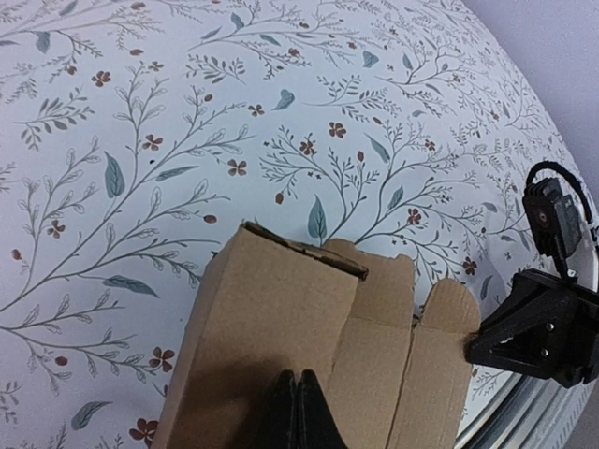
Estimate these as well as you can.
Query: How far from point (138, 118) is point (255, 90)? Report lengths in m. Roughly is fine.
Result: Around 0.10 meters.
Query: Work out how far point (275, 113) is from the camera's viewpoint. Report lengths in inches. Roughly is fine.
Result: Approximately 10 inches.
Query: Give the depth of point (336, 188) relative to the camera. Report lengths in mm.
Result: Point (336, 188) sits about 236 millimeters away.
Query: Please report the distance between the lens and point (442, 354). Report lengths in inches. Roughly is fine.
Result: 7 inches or so.
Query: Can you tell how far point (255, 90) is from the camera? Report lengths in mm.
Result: It's roughly 244 millimeters from the lens.
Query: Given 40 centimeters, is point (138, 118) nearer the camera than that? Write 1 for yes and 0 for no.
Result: 1
